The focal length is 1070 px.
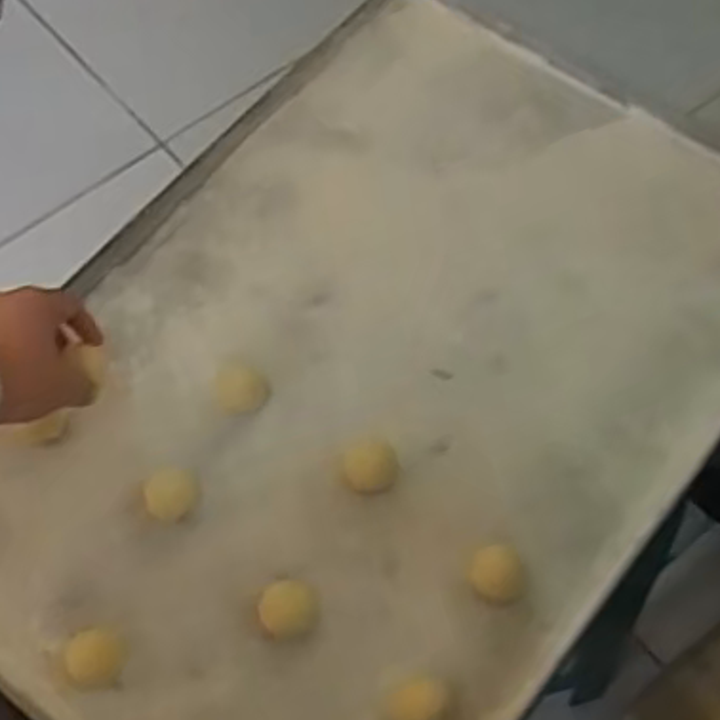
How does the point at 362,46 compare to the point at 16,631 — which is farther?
the point at 362,46

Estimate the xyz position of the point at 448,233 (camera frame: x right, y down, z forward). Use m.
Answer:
(0.062, -0.089, 0.771)

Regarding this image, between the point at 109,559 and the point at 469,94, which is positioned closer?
the point at 109,559

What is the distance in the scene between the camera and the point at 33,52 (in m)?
1.514

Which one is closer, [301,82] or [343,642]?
[343,642]

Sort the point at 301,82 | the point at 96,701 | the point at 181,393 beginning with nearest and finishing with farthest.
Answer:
the point at 96,701 < the point at 181,393 < the point at 301,82

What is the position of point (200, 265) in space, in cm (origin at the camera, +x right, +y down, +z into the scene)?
(-11.3, -6.6, 76.0)

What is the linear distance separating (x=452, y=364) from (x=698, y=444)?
16.6 centimetres

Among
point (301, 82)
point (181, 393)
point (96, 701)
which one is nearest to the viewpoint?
point (96, 701)

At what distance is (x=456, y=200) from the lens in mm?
789

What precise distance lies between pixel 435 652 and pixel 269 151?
0.387 metres

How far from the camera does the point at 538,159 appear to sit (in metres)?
0.814

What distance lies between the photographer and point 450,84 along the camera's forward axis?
85.1 centimetres

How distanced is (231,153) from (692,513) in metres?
0.680

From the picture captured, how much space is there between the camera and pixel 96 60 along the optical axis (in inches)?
60.28

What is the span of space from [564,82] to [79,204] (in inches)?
30.34

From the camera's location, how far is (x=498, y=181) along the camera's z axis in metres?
0.801

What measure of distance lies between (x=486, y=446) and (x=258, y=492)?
0.496 ft

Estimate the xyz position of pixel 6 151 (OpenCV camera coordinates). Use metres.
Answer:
(-0.480, -0.282, 1.463)

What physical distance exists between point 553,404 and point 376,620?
0.614 ft

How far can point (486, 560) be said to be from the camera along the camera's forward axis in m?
0.648

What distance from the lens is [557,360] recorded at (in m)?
0.725

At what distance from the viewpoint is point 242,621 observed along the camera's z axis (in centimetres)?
64.0
